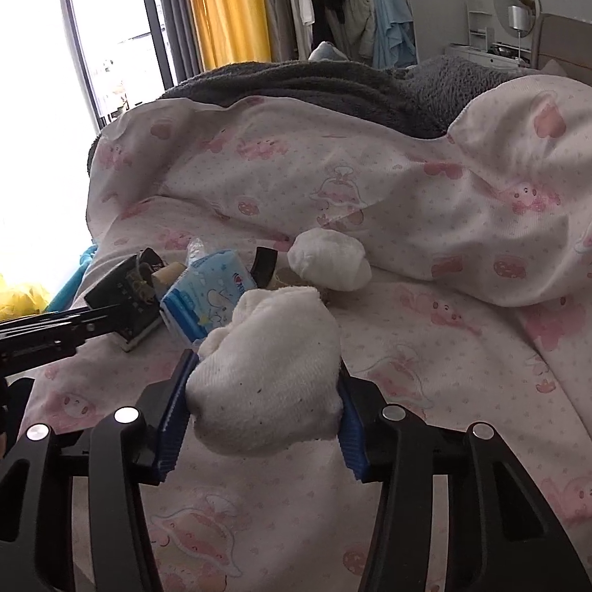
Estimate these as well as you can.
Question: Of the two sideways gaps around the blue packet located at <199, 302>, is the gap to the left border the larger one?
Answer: no

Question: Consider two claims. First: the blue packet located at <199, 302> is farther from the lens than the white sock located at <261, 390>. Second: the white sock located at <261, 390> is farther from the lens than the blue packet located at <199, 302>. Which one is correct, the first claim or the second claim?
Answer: the first claim

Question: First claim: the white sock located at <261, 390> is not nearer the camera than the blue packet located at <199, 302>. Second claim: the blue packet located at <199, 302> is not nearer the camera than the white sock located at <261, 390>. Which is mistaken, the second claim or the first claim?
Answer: the first claim

